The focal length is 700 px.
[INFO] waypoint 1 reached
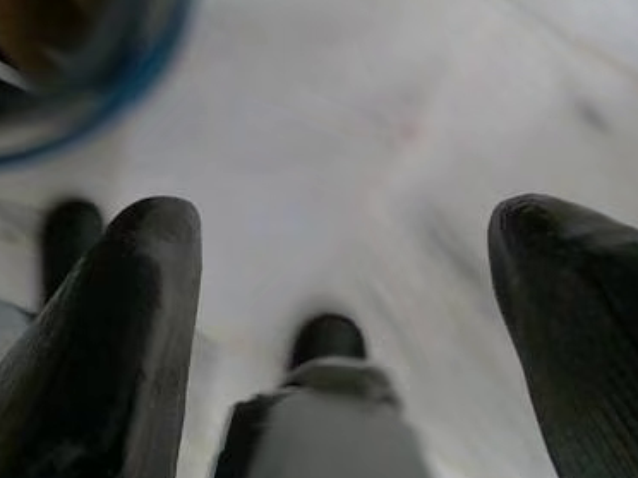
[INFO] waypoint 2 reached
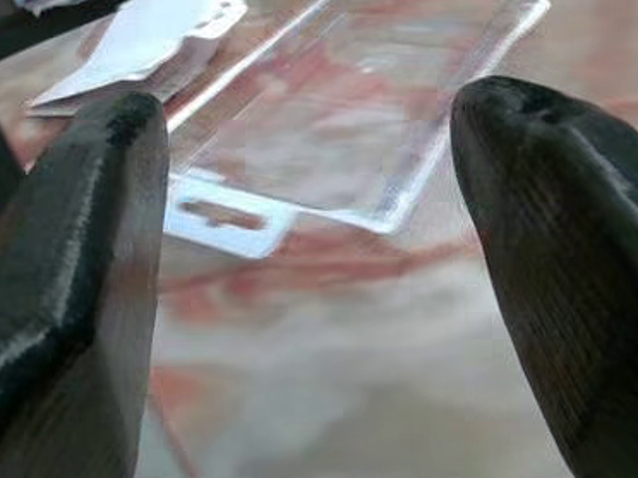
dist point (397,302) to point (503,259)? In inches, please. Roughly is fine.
It's about 5 inches.
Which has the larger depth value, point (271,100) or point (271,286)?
Farther: point (271,100)
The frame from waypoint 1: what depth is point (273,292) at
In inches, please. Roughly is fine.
That's 26 inches.
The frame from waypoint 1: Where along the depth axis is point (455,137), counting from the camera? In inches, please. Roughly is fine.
26 inches or so.
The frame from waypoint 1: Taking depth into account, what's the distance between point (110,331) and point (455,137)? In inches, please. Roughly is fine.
I'd say 24 inches.
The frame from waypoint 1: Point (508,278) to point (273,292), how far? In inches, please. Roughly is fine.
About 22 inches, straight-line.
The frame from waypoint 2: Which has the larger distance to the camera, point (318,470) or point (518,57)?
Point (518,57), I'd say.
